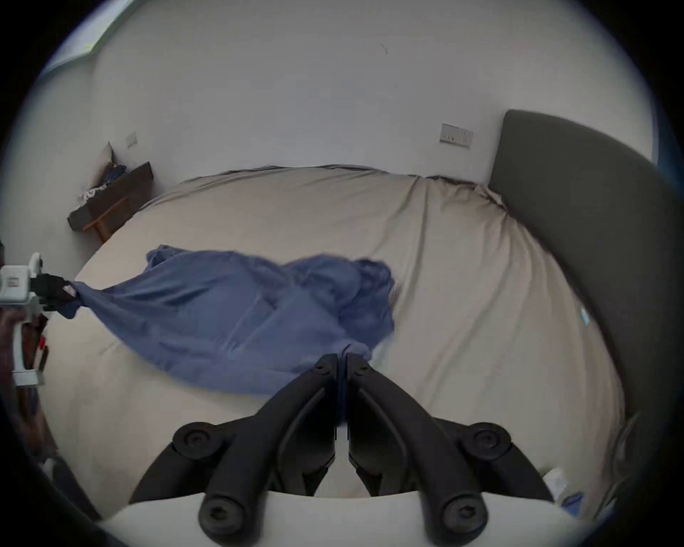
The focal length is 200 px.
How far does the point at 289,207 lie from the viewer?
60.2 cm

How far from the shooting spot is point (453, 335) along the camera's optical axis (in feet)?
0.927

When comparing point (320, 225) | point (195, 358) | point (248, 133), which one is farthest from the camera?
point (248, 133)

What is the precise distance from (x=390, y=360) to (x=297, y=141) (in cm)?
106.6

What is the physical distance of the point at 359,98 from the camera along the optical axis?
2.328 feet

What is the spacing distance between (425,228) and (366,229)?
0.553ft

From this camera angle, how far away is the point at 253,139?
87.7 centimetres

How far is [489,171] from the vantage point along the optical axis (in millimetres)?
828

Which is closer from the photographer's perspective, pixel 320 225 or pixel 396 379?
pixel 396 379

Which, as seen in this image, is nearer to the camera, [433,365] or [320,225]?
[433,365]

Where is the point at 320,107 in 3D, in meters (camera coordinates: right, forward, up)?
(-0.103, 0.753, 0.801)

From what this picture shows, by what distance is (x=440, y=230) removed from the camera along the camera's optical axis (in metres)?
0.512

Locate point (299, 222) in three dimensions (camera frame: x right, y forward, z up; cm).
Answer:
(-11.4, 52.9, 13.9)

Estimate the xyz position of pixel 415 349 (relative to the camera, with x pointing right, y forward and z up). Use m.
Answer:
(0.107, 0.270, -0.110)

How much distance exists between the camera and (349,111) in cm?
75.9

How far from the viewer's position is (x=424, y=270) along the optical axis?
1.293ft

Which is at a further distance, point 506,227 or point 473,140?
point 473,140

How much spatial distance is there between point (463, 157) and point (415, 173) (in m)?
0.285

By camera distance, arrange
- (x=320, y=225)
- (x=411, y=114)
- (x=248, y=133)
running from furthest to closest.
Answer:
(x=248, y=133) > (x=411, y=114) > (x=320, y=225)

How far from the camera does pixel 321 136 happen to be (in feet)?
2.829

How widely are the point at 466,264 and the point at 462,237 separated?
0.127m

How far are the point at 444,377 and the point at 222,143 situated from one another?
139.2 cm

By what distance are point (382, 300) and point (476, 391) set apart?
0.653ft
